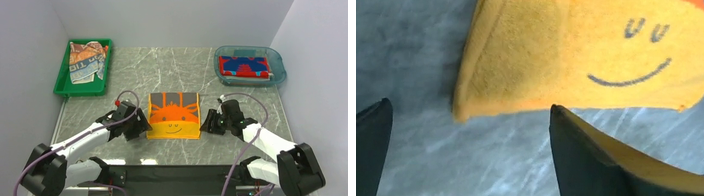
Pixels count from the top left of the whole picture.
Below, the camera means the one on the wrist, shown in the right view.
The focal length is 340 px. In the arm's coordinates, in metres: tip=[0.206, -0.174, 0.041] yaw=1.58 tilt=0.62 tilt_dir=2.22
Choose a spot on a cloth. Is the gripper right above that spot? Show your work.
Cloth: at (595, 26)
Where the gripper would land: (445, 82)
Gap right in the image ≈ 0.090 m
Gap up in the image ≈ 0.016 m
Image right, in the arm's axes = (cos(yaw), sin(yaw)) = (cos(1.58), sin(1.58)) = (-0.009, 1.000)
Image up, in the arm's axes = (-sin(yaw), cos(yaw)) = (-1.000, -0.009)
Move = gap right × image right + gap up × image up = 0.090 × (-0.009, 1.000) + 0.016 × (-1.000, -0.009) = (-0.017, 0.090) m
New position = tip + move = (0.206, -0.174) + (-0.017, 0.090) = (0.189, -0.084) m
Length of the move = √((-0.017)² + 0.090²) = 0.092 m
Lined up (within 0.02 m)? 0.092 ≥ 0.02, so no
